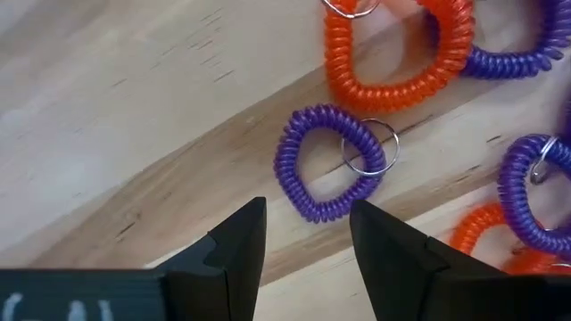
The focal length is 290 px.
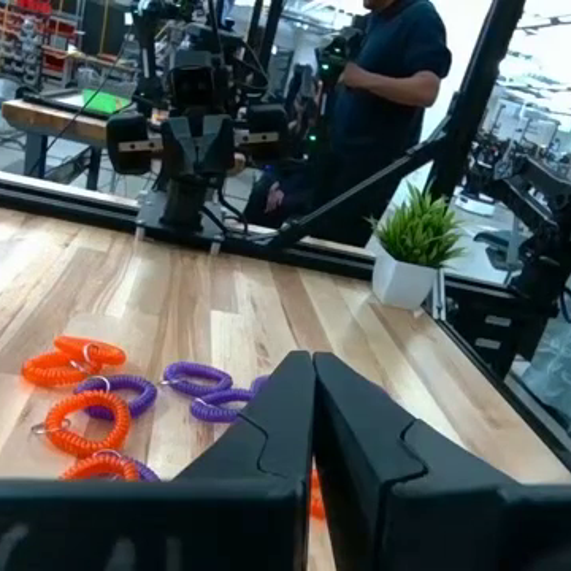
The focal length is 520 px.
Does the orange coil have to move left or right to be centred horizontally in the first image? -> Left
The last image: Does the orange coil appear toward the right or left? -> Left
